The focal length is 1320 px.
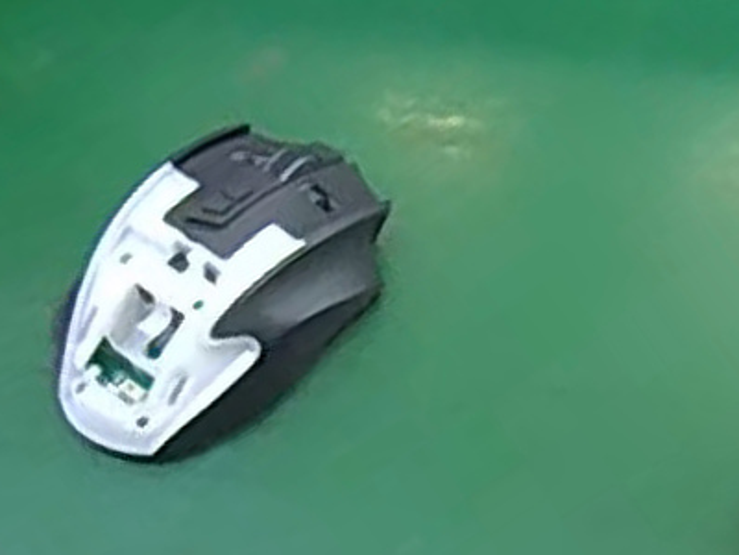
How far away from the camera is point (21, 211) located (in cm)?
44.9

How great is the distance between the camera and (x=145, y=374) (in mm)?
387

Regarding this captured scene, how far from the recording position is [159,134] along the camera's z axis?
18.31 inches

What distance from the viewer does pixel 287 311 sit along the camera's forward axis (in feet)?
1.28

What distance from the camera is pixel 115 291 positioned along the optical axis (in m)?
0.39

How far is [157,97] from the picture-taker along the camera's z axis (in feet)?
1.55

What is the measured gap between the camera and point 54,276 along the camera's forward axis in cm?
43.4

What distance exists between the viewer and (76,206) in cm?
45.1
